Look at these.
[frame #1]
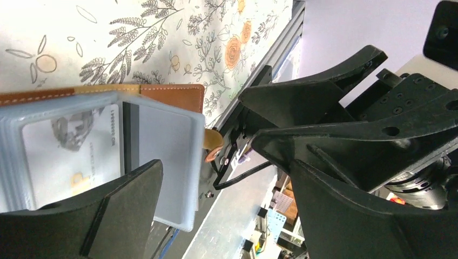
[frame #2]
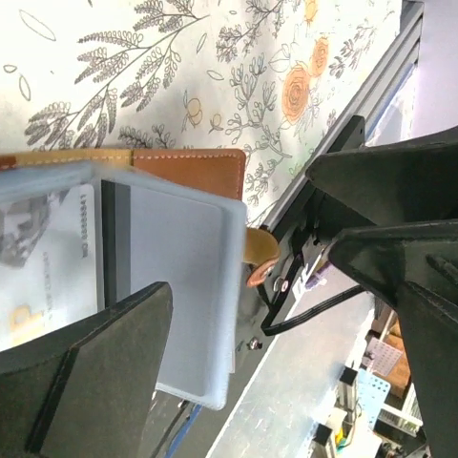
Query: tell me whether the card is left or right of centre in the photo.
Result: left
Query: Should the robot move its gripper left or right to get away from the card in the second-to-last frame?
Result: right
